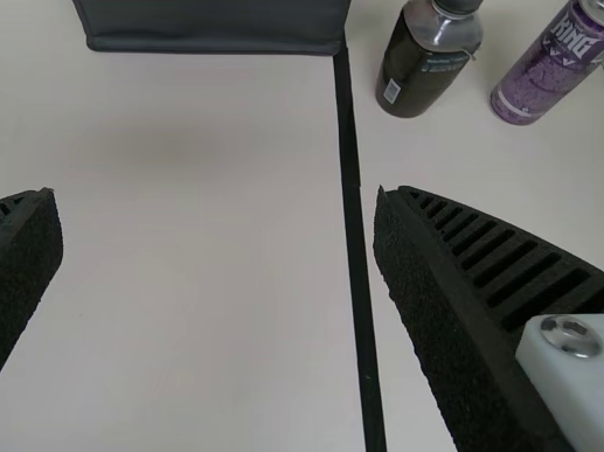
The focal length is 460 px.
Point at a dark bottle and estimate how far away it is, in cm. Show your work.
Location: (438, 32)
Opposite edges: (399, 15), (464, 65)
Size in the image = sqrt((464 - 399)**2 + (65 - 15)**2) = 82 px
True size ~ 7.4 cm
Depth = focal length * true size / size in the image = 460 * 7.4 / 82 = 41.5 cm
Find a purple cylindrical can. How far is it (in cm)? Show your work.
Location: (583, 36)
Opposite edges: (543, 33), (586, 76)
Size in the image = sqrt((586 - 543)**2 + (76 - 33)**2) = 61 px
True size ~ 5.4 cm
Depth = focal length * true size / size in the image = 460 * 5.4 / 61 = 40.7 cm
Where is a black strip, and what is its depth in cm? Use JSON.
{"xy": [347, 127], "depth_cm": 50.3}
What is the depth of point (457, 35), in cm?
39.1
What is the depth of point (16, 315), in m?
0.090
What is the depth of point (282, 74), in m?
0.533
